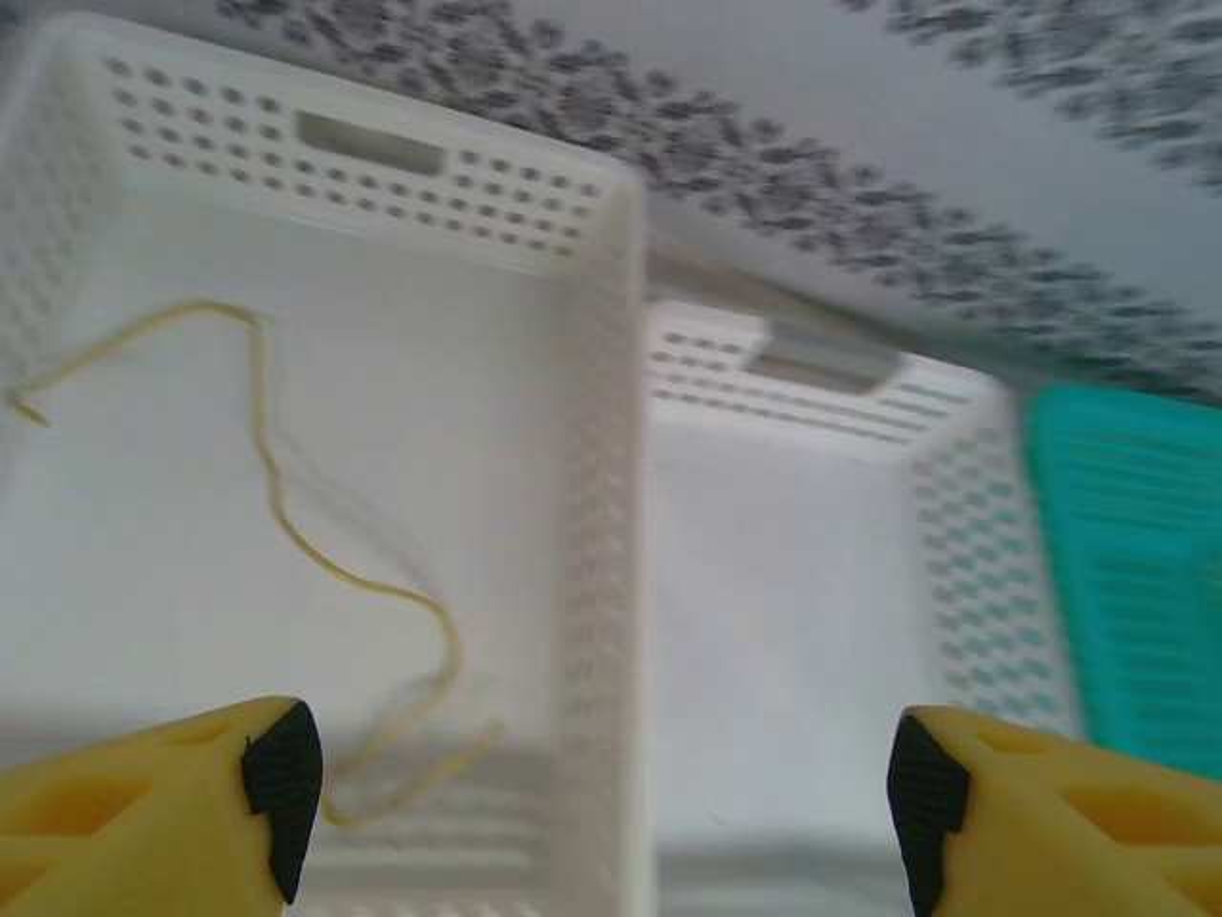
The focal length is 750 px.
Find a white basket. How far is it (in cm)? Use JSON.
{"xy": [846, 558], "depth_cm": 41.3}
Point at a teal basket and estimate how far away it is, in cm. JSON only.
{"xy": [1127, 463], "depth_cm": 41.8}
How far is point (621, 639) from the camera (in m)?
0.281
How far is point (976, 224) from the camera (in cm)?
41.0
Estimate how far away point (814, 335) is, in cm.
36.1
